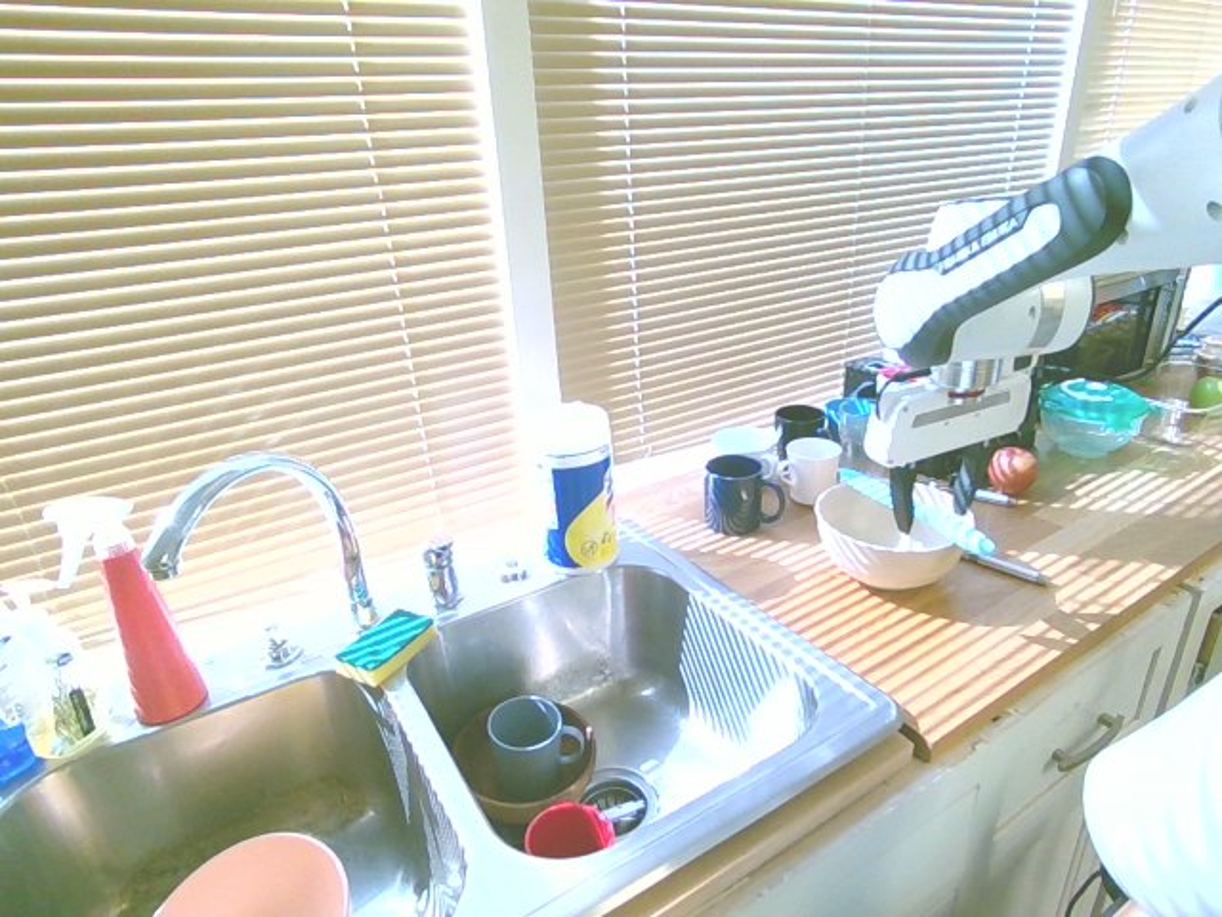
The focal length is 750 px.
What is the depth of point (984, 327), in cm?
60.8
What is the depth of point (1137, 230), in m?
0.444
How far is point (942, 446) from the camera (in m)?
0.781
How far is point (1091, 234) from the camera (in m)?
0.456
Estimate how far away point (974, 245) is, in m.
0.542
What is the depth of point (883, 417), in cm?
74.7
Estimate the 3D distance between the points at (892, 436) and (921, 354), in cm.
14.3
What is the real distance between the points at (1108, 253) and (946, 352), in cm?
16.5
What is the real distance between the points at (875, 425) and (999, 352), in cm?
15.0
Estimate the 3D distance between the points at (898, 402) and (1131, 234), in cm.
30.1
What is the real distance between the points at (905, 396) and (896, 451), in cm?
5.8
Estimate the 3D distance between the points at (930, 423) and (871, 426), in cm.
6.0
